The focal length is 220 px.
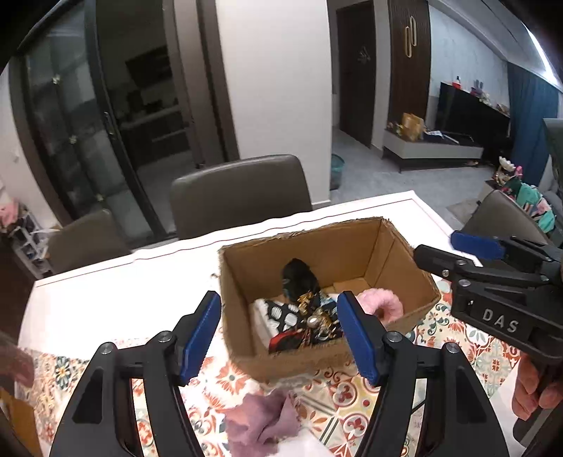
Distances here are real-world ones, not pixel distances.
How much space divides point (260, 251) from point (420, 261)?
194mm

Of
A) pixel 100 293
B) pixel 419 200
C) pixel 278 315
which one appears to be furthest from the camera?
pixel 419 200

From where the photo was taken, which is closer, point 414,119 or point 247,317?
point 247,317

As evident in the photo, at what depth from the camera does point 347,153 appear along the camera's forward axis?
243.2cm

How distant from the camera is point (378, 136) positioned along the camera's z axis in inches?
88.60

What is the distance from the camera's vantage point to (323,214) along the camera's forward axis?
1.724 ft

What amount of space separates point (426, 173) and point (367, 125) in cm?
99.3

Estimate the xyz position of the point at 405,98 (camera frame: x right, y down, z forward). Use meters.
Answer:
(1.436, -1.597, 1.759)

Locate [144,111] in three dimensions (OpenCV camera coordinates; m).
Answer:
(-1.767, -1.679, 2.063)

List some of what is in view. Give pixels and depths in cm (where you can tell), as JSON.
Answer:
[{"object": "open cardboard box", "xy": [398, 267], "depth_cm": 26.8}, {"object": "black-and-white dotted cloth", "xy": [282, 313], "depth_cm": 30.3}, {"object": "pearl clasp", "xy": [313, 318], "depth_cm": 27.8}, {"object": "mauve cloth", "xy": [262, 422], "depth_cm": 19.2}, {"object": "fluffy pink slipper", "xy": [382, 306], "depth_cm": 25.9}, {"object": "patterned mat", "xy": [457, 338]}]

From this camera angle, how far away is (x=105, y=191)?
1179mm

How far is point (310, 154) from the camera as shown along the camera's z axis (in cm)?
131.0

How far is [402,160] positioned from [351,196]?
0.90 meters

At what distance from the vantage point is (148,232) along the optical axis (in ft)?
5.08

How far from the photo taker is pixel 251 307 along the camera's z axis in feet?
1.15

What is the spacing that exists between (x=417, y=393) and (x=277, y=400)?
8.65 inches

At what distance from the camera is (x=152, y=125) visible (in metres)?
2.27

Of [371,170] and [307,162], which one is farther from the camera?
[371,170]
